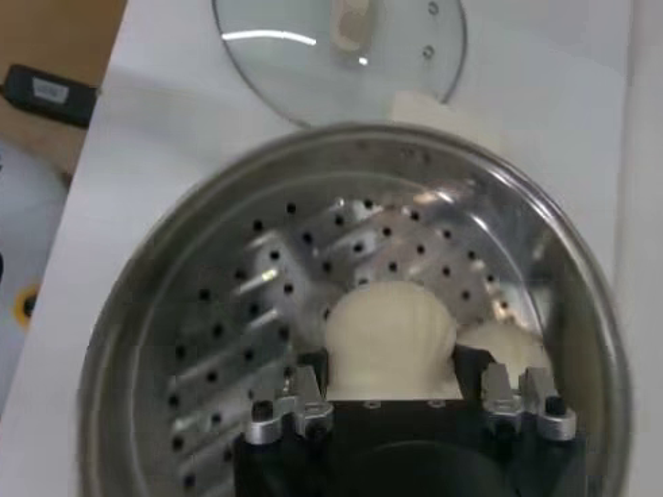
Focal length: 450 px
So how far is the bun near [389, 339] from the surface at [477, 336] (centimeters)? Digits only.
8.9

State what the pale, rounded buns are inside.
The perforated metal steamer pan

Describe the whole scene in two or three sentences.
A wrist or gripper camera looks down at a round metal steamer pan with a perforated base, where black gripper jaws are at a pale, rounded bun and another pale bun sits beside it. A clear glass lid with a light-coloured handle lies on the white surface beyond the pan. At the left edge there is a black object with a pale label and part of a whitish object with a yellow-orange ring.

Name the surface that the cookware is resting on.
A white tabletop

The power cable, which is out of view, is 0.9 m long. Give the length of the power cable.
0.9 m

